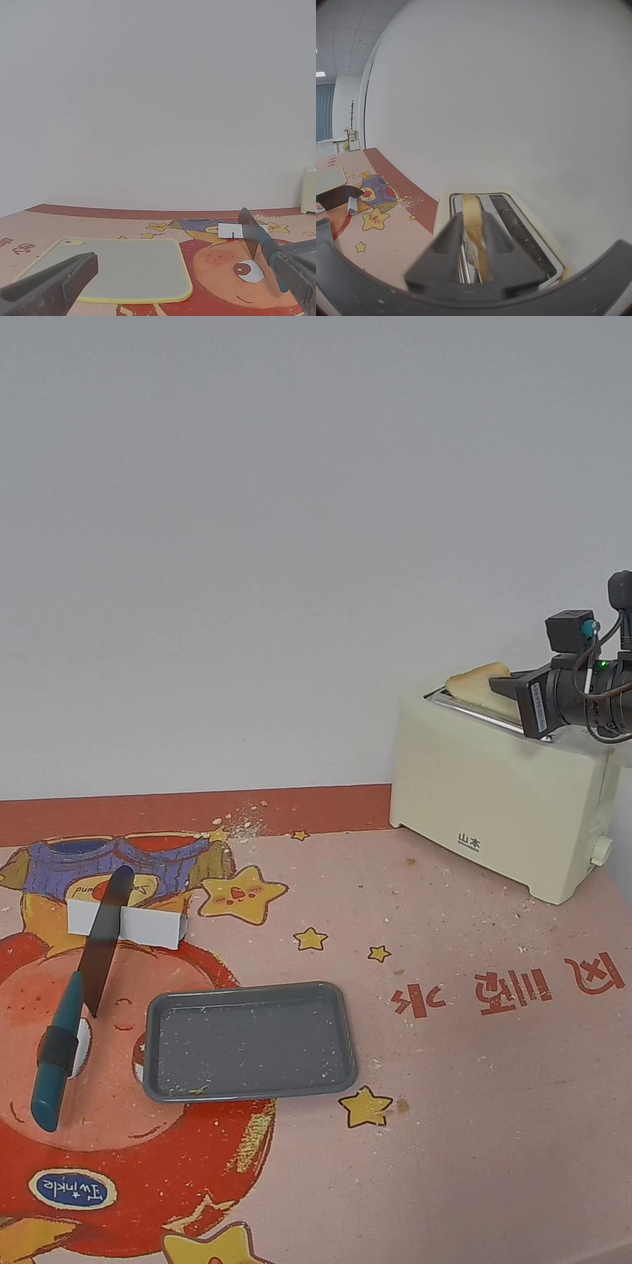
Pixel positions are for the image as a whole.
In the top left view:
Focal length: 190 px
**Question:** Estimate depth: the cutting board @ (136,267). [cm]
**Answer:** 28.1 cm

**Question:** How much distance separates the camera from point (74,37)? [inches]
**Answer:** 26.2 in

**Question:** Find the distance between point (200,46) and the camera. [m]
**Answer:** 0.620 m

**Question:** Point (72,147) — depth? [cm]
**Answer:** 68.7 cm

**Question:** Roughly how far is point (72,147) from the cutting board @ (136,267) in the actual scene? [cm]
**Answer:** 53.7 cm

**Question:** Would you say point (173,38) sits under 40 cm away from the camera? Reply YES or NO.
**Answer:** NO

